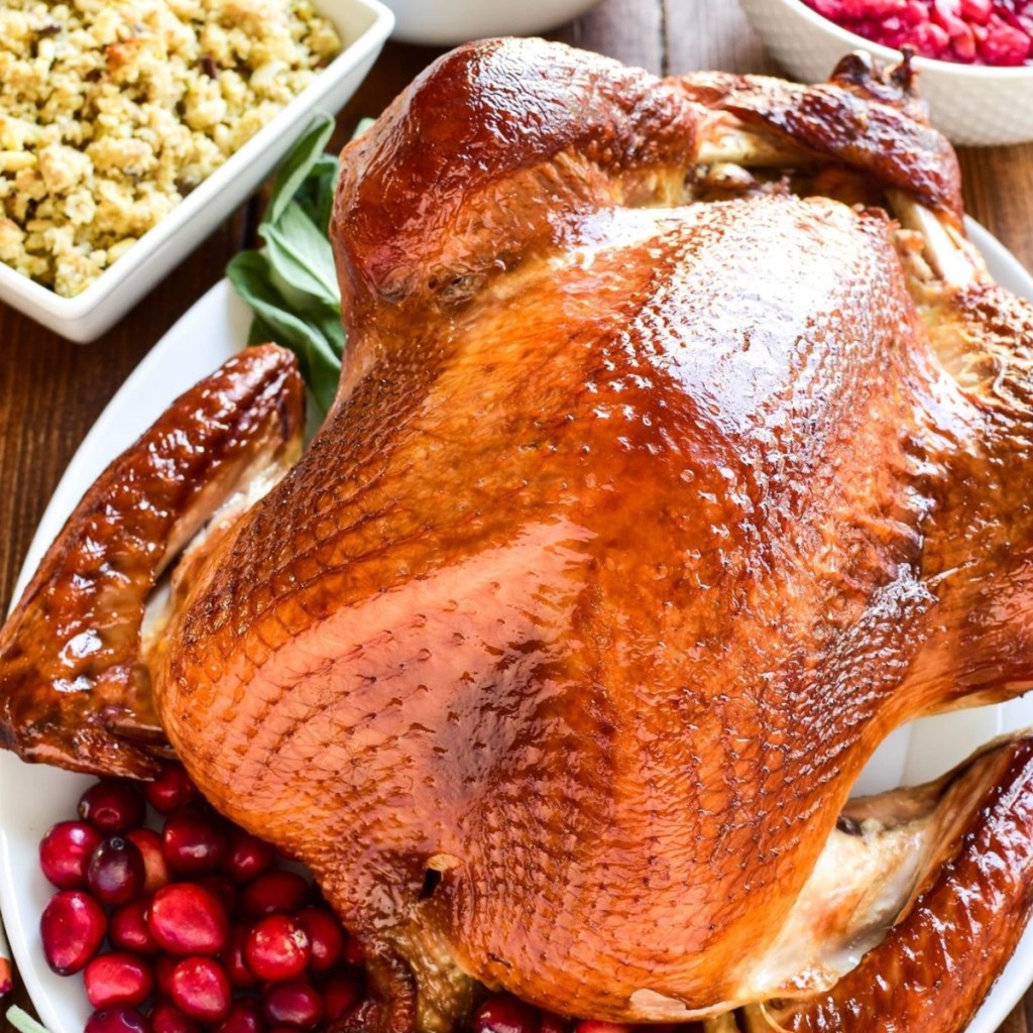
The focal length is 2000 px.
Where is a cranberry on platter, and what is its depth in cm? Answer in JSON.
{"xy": [72, 931], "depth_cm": 46.5}
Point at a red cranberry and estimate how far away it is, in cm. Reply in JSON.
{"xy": [188, 920], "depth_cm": 46.4}
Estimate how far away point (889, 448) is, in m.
0.437
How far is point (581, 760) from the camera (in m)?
0.407
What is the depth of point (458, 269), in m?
0.448
